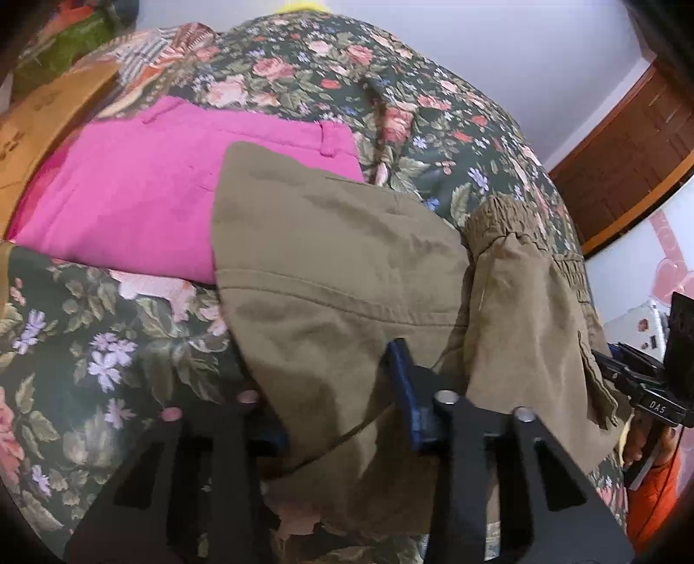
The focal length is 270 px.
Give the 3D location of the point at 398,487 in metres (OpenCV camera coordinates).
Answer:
(0.021, 0.089, 0.087)

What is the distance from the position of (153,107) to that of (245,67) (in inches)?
6.64

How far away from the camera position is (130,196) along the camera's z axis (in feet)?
0.36

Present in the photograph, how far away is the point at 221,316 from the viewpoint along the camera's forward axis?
10.8 cm

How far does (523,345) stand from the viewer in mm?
106

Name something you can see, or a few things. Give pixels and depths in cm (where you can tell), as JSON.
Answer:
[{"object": "olive pants", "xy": [338, 269], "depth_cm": 12.6}, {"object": "floral bedspread", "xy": [109, 347]}, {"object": "folded pink garment", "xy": [130, 195], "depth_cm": 10.9}]

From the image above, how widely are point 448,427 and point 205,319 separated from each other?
0.343 feet

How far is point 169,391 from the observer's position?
0.08 metres

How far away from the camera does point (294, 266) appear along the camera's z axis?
11.8cm

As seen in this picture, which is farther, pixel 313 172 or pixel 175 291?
pixel 313 172

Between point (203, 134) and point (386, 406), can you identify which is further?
point (203, 134)

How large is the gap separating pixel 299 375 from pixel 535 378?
10.8 cm

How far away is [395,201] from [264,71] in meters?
0.27

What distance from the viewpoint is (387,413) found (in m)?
0.10

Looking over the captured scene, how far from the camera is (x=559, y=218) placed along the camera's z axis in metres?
0.33

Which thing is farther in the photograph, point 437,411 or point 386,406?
point 386,406

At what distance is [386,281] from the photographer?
0.13 meters

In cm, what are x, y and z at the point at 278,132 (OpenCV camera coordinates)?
(-5.5, -11.5, 18.0)
